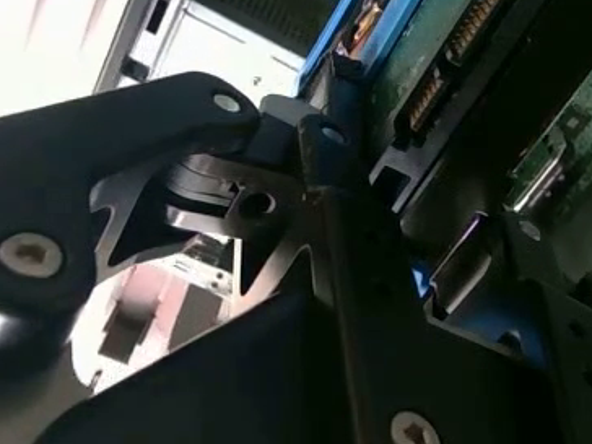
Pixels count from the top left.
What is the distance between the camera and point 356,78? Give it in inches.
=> The camera is 6.1 in from point 356,78.
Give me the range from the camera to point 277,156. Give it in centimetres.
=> 11.6 cm.
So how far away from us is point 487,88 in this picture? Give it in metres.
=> I'd say 0.114 m.
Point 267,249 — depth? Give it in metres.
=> Approximately 0.113 m.
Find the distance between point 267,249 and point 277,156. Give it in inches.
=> 0.7 in or so.
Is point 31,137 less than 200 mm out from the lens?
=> Yes.
